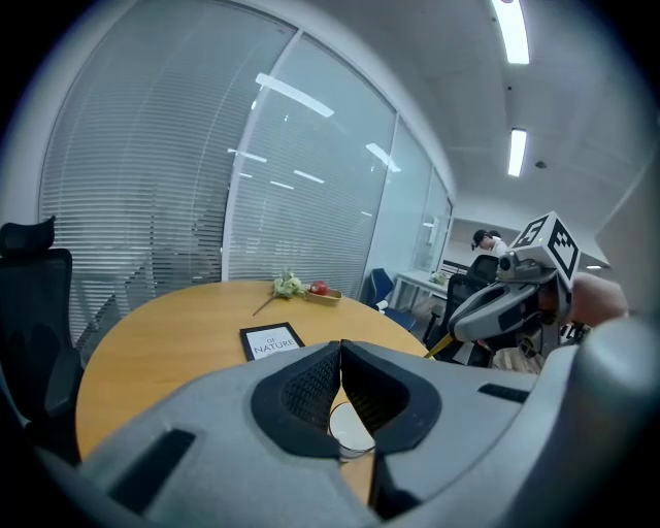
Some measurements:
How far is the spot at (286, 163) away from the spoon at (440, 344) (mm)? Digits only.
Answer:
915
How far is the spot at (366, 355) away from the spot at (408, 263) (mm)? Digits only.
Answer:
2137
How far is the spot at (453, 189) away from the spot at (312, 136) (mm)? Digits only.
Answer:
3258
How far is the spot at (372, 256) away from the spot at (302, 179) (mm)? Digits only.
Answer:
882
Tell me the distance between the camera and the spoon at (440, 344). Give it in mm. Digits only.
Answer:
153
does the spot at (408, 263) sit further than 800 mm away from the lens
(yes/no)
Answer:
Yes
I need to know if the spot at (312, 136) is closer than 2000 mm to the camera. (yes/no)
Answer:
Yes
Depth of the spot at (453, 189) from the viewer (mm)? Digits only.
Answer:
2556
